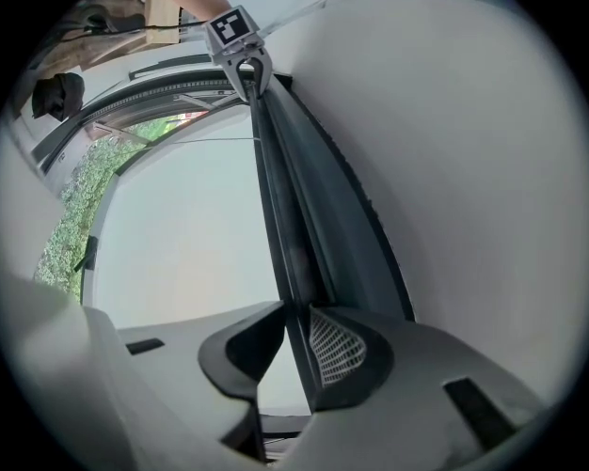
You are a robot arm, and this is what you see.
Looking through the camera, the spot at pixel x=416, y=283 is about 0.141 m away.
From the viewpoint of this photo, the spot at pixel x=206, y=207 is 0.275 m away.
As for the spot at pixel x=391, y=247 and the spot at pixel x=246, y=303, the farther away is the spot at pixel x=246, y=303.
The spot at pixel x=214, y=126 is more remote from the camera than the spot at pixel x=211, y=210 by 0.116 m.
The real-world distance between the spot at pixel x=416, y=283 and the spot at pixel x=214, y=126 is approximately 0.672 m.
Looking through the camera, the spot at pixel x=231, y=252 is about 0.238 m away.
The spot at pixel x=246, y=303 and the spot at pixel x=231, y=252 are 0.090 m apart.
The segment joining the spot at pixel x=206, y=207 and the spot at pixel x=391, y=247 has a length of 0.347 m.
